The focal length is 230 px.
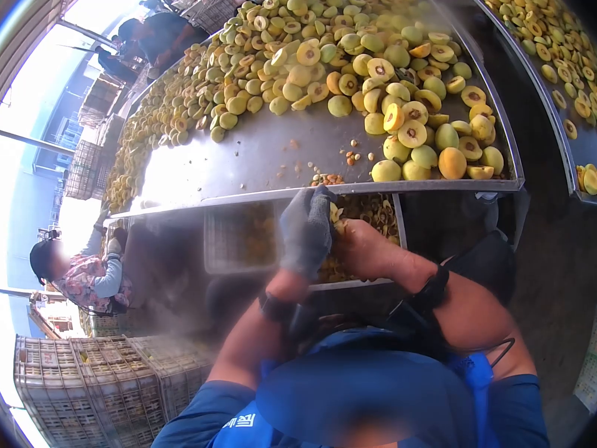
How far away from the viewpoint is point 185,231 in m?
1.188

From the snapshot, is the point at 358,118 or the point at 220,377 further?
the point at 358,118

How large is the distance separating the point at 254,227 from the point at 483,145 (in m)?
0.962

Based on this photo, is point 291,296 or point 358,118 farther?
point 358,118

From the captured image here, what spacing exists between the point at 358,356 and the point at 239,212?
2.828 feet

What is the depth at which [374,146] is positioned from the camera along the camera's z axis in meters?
0.478

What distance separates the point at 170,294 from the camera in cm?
143.3

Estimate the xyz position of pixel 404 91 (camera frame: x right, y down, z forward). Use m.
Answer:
(0.230, -0.288, 0.399)

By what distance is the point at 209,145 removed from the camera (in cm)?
73.3

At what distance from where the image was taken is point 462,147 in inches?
14.11

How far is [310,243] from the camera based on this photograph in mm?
309

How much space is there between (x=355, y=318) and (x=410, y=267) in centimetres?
23.2

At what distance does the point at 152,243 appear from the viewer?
1.348 meters

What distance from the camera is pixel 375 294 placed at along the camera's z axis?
1.658 ft

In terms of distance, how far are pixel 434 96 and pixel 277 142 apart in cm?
42.0

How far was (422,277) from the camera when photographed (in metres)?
0.277

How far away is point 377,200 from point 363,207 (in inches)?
2.51

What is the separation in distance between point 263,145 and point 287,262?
1.368 ft

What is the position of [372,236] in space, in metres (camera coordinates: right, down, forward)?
(0.108, 0.019, 0.322)

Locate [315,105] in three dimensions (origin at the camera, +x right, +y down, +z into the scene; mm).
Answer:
(46, -328, 573)
